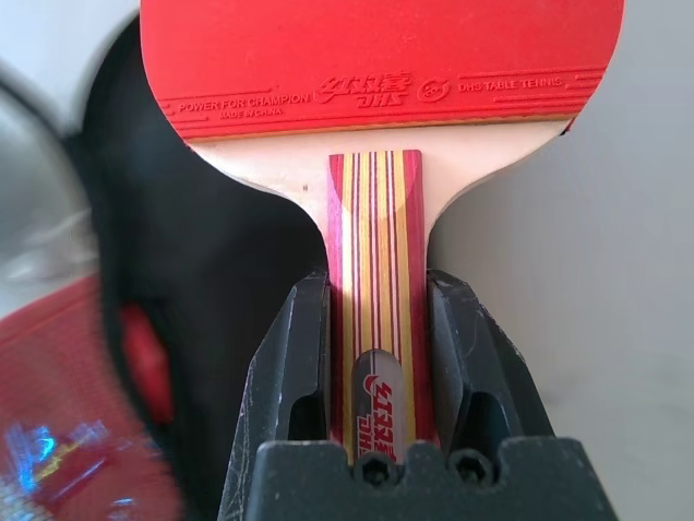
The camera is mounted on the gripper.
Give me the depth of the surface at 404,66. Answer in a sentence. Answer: The range from the camera to the surface at 404,66 is 110 millimetres.
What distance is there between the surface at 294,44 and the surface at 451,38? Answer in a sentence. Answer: The actual distance between the surface at 294,44 and the surface at 451,38 is close to 41 millimetres.
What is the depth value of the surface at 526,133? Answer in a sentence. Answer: From the viewpoint of this photo, the surface at 526,133 is 111 millimetres away.
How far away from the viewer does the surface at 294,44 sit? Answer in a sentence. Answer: The scene depth at the surface at 294,44 is 113 millimetres.
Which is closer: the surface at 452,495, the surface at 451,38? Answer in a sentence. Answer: Comparing how far the surface at 452,495 and the surface at 451,38 are from the camera, the nearer is the surface at 452,495.
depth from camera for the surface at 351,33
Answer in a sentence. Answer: The surface at 351,33 is at a depth of 111 millimetres.
